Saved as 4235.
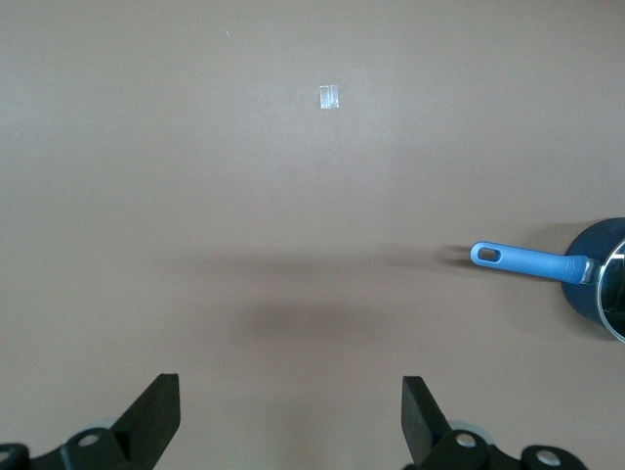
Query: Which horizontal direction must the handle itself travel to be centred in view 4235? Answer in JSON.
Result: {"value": "left"}
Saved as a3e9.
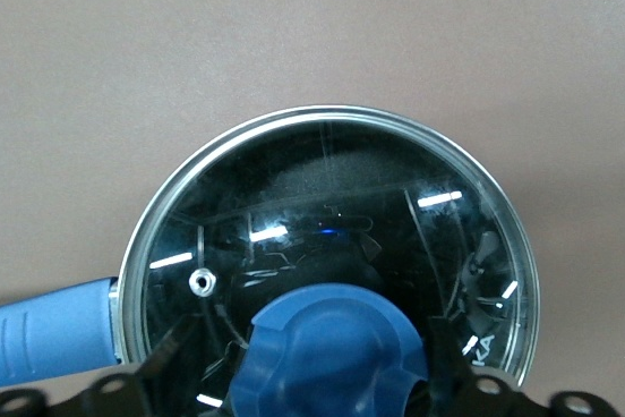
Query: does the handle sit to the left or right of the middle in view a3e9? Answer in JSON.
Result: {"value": "left"}
